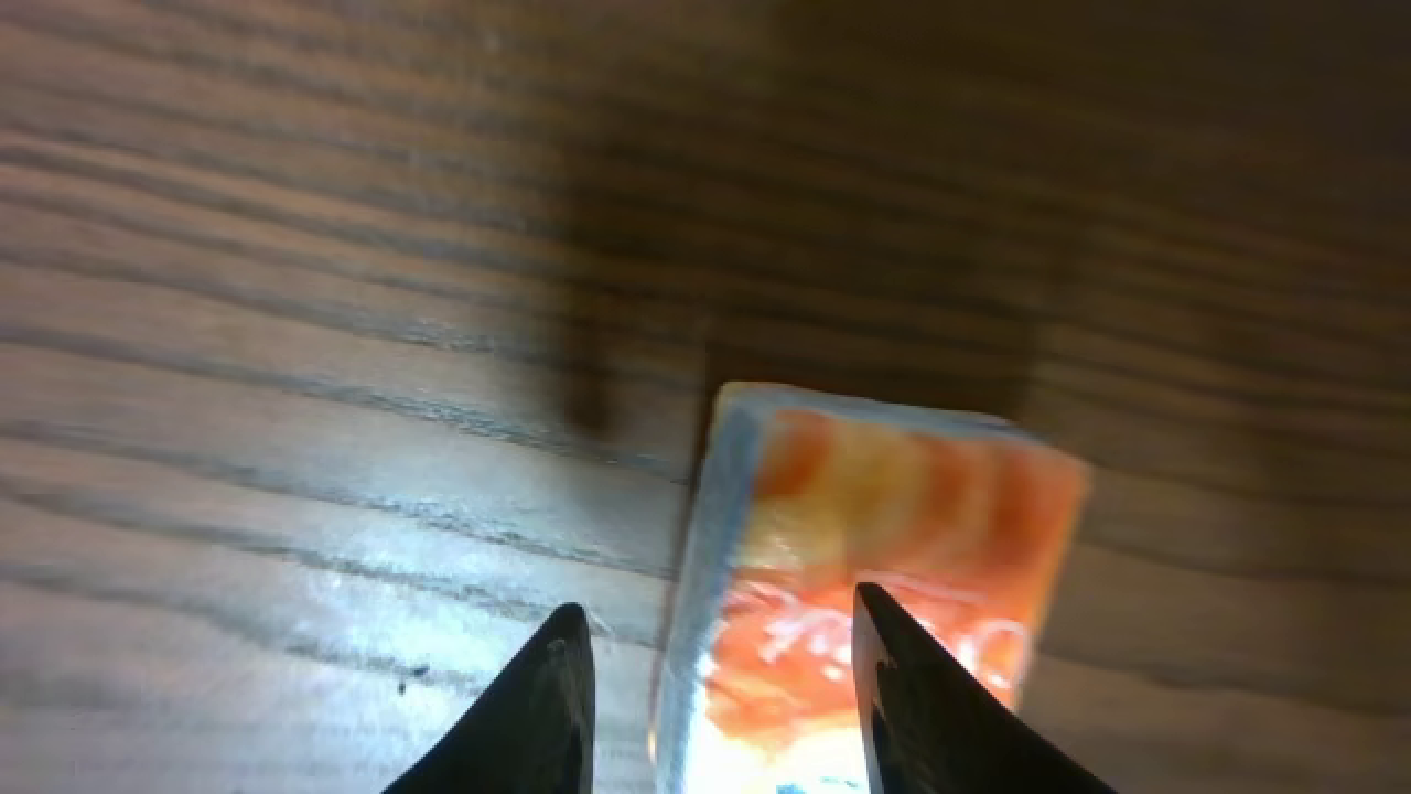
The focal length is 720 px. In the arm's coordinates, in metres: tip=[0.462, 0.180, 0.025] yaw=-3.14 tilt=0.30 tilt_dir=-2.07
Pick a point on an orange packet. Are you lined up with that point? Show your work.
Orange packet: pixel (913, 499)
Where the gripper would land: (687, 617)
Offset right in the image ≈ 0.033 m
Offset up in the image ≈ 0.018 m
Image right, in the arm's axes = (cos(yaw), sin(yaw)) = (cos(-3.14), sin(-3.14)) = (-1.000, -0.002)
Image up, in the arm's axes = (-sin(yaw), cos(yaw)) = (0.002, -1.000)
Move = offset right × image right + offset up × image up = 0.033 × (-1.000, -0.002) + 0.018 × (0.002, -1.000) = (-0.033, -0.018) m
Goal = tip + move = (0.462, 0.180) + (-0.033, -0.018) = (0.429, 0.162) m
Length of the move = √((-0.033)² + (-0.018)²) = 0.038 m
Lined up (within 0.02 m)? 0.038 ≥ 0.02, so no
